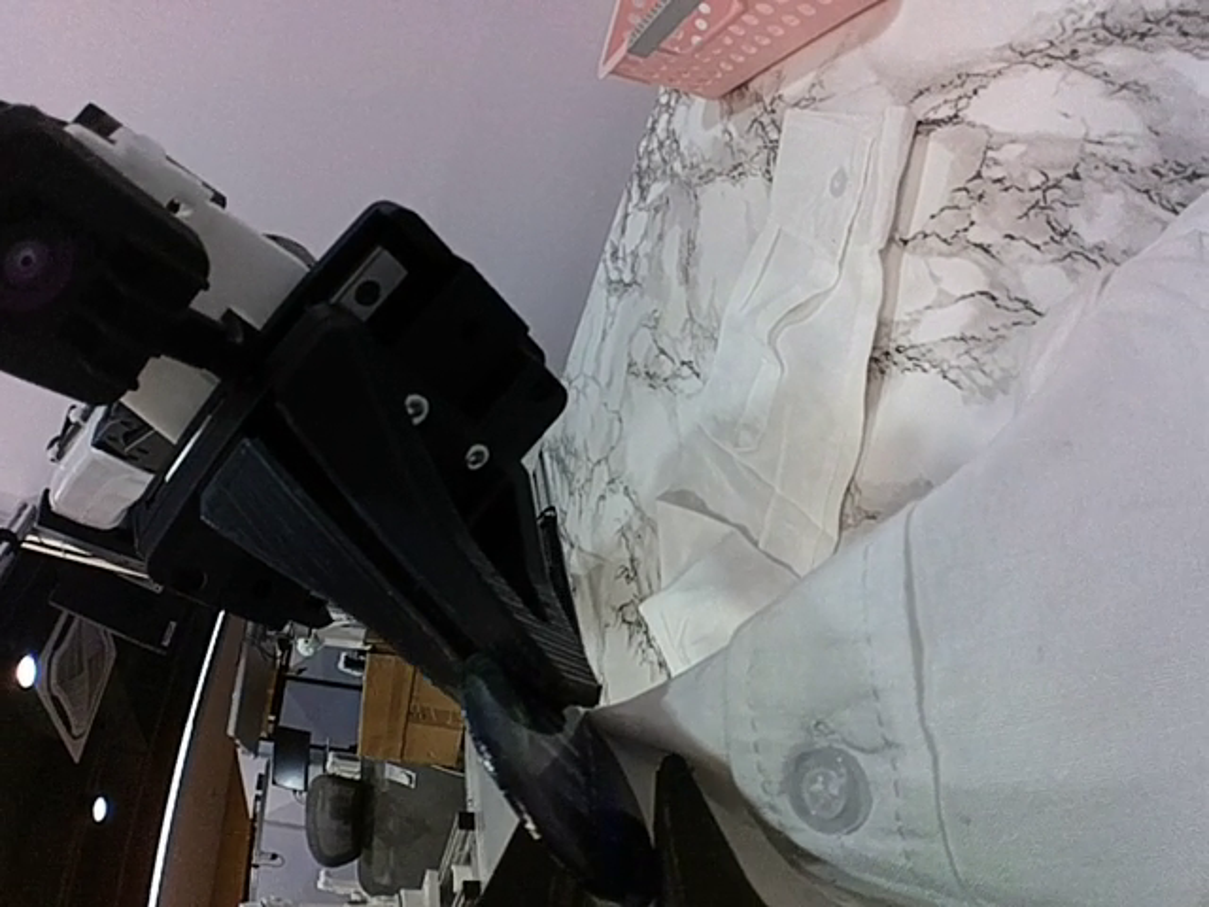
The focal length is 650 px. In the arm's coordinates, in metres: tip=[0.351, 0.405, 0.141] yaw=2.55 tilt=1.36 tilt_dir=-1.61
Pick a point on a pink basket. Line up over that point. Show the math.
Pink basket: pixel (728, 38)
Spot straight below the gripper: (1038, 732)
Gap right in the picture ≈ -0.003 m
Gap up in the picture ≈ 0.341 m
Picture right, in the arm's axes = (cos(yaw), sin(yaw)) = (cos(2.55), sin(2.55)) = (-0.830, 0.558)
Picture up, in the arm's axes = (-sin(yaw), cos(yaw)) = (-0.558, -0.830)
Move = gap right × picture right + gap up × picture up = -0.003 × (-0.830, 0.558) + 0.341 × (-0.558, -0.830) = (-0.188, -0.285) m
New position = tip + move = (0.351, 0.405) + (-0.188, -0.285) = (0.163, 0.120) m
Distance to move = √((-0.188)² + (-0.285)²) = 0.341 m
Lined up to begin with (within 0.02 m)? 0.341 ≥ 0.02, so no
